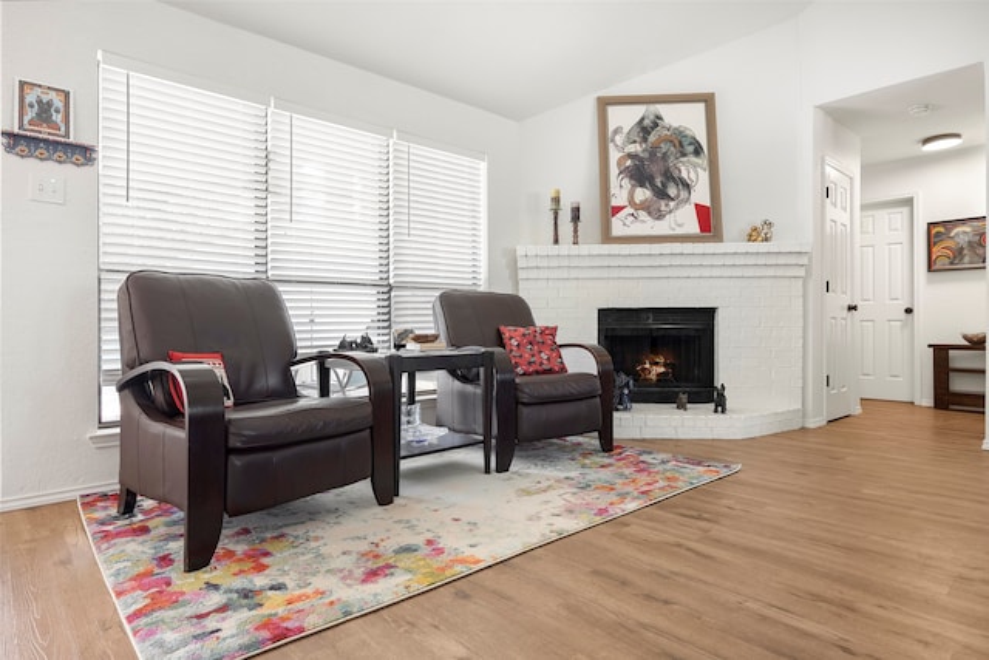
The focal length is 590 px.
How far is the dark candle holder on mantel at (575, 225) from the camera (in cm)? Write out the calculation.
Edges: (575, 201), (575, 245)
Actual size ≈ 36.3 cm
Size in pixels = 245 - 201 = 44 px
Distance = focal length · actual size / size in pixels = 590 · 36.3 / 44 = 486.8 cm
